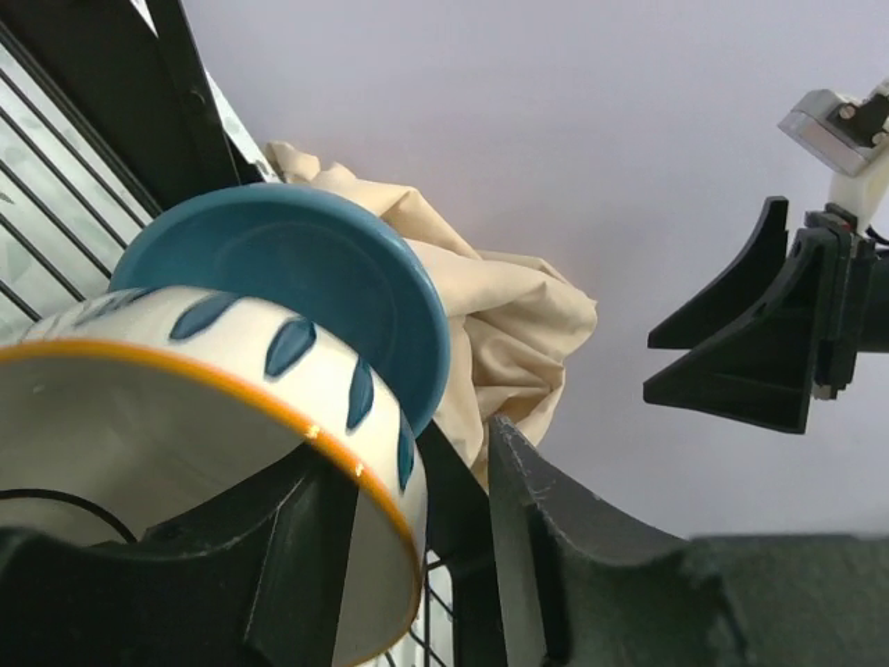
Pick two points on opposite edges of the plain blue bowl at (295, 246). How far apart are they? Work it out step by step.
Actual size: about 9.9 cm
Opposite edges: (163, 214), (449, 349)
Size in pixels = sqrt((449 - 163)^2 + (349 - 214)^2) = 316 px
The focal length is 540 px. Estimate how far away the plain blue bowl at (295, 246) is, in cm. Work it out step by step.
Depth = focal length * actual size / size in pixels = 540 * 9.9 / 316 = 16.9 cm
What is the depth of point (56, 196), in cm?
21.0
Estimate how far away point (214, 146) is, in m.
0.21
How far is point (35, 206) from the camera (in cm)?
19.9
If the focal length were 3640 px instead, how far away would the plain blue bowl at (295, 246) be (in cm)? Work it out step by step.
Depth = focal length * actual size / size in pixels = 3640 * 9.9 / 316 = 114.0 cm
